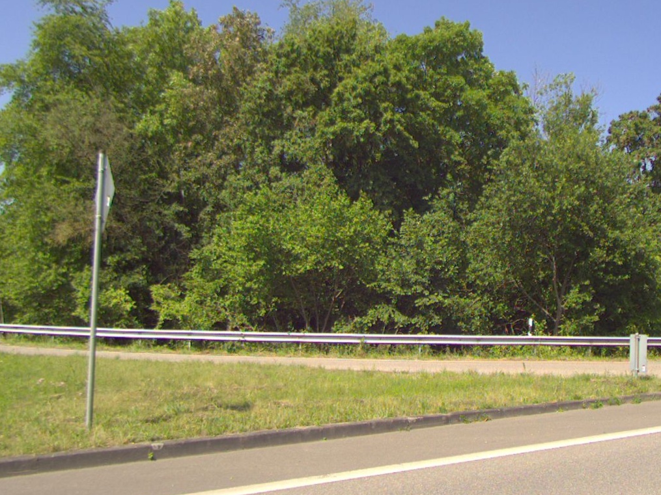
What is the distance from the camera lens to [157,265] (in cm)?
3659

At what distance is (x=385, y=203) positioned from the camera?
3161 cm

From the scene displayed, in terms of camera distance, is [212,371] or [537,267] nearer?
[212,371]

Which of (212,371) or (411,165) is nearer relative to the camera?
(212,371)

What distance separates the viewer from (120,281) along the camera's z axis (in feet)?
112

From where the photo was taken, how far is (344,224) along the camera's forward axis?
2601cm

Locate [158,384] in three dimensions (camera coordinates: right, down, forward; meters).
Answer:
(-2.58, 1.99, 9.82)

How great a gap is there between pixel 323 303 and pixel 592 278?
1249cm

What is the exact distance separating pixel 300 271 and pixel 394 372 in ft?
60.9

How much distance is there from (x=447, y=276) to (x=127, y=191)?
19168 mm

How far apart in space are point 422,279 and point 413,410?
18.9m

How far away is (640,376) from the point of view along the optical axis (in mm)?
11453

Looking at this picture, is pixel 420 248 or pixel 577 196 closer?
pixel 577 196

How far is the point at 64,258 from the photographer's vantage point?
33.7 m

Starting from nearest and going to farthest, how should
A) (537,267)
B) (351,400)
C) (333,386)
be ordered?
(351,400) < (333,386) < (537,267)

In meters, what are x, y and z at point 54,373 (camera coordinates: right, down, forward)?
(-4.38, 1.95, 10.53)

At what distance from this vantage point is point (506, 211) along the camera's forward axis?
2550 cm

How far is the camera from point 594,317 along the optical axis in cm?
2713

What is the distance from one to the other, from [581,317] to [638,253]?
3620 mm

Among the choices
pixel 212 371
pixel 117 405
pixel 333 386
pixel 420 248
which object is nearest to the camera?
pixel 117 405

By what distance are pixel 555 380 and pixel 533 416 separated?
3.19 m

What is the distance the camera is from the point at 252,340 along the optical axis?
71.8 feet

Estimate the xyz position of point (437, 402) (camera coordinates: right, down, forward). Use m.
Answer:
(1.51, 2.08, 8.75)
